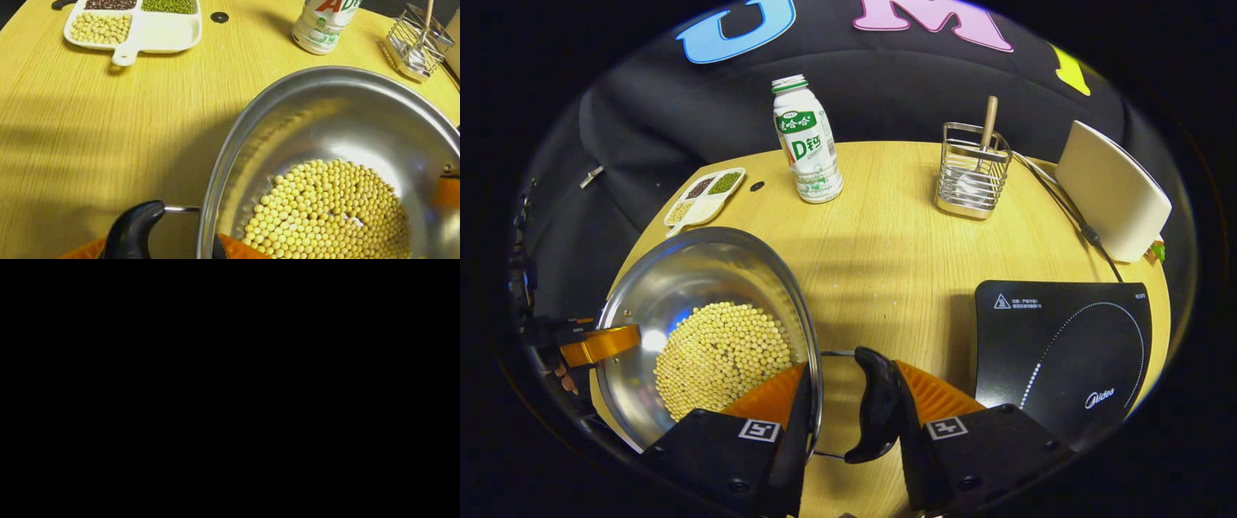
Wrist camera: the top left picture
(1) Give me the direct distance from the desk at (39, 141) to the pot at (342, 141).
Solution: Roughly 26.4 centimetres.
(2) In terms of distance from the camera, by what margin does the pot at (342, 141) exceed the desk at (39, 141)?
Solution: 6.4 centimetres behind.
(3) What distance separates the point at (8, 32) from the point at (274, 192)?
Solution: Somewhere around 35.3 centimetres.
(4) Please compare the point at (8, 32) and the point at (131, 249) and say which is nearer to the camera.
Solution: The point at (131, 249) is closest.
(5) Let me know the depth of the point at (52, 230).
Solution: Estimated at 14.9 centimetres.
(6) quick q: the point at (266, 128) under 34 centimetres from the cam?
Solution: Yes
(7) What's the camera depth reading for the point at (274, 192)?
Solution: It's 20.9 centimetres away.
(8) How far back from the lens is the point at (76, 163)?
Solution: The depth is 18.3 centimetres.
